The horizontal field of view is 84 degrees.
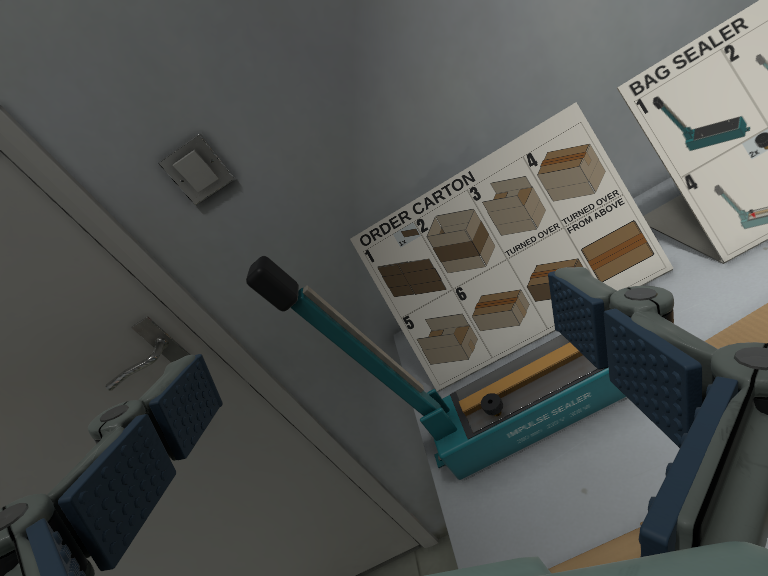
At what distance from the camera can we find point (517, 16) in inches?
26.14

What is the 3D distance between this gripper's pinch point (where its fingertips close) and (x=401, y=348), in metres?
0.709

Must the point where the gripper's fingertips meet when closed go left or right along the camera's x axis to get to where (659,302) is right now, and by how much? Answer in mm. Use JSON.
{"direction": "right", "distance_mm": 79}

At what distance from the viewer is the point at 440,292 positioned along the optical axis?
0.712 metres

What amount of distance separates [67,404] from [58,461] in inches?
7.10

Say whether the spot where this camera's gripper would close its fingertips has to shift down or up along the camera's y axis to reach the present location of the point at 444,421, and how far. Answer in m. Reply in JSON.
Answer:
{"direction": "down", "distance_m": 0.154}

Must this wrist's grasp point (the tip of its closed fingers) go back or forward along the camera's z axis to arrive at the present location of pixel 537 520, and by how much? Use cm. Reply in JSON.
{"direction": "forward", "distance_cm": 32.7}

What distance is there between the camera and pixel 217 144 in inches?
27.19

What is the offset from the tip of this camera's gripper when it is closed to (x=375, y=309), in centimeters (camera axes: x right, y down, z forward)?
(-1.5, 2.4, 71.6)

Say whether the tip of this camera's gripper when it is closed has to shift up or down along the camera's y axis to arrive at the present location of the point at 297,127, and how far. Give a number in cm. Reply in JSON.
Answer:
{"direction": "up", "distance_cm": 28.5}

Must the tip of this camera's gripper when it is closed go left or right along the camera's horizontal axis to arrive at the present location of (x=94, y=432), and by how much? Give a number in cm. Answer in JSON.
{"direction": "left", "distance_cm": 8.5}

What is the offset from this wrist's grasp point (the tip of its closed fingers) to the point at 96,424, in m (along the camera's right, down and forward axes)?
(-0.086, 0.021, -0.038)

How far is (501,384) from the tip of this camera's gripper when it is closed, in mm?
444

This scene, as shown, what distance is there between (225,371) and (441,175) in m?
0.606

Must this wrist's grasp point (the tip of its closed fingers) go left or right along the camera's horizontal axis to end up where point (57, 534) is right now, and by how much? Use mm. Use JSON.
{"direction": "left", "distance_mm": 68}

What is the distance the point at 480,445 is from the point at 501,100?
55.6 cm

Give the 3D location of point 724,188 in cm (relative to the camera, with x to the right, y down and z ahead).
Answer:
(49.4, -14.4, 61.4)

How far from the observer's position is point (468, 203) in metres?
0.697

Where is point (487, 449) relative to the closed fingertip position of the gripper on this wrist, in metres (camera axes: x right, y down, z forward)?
(0.139, 0.191, 0.388)

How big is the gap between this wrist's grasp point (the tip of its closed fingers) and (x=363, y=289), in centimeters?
69.1
